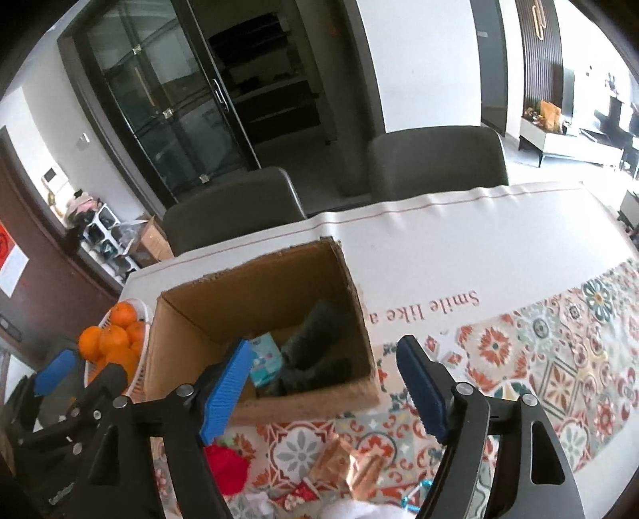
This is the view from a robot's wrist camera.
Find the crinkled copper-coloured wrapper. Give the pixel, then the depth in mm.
(356, 463), 208 millimeters
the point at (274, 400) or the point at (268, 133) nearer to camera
The point at (274, 400)
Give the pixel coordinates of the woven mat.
I can't find the woven mat in this picture.
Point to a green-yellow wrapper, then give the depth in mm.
The camera can't see the green-yellow wrapper from here.
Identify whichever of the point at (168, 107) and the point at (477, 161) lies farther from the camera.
The point at (168, 107)
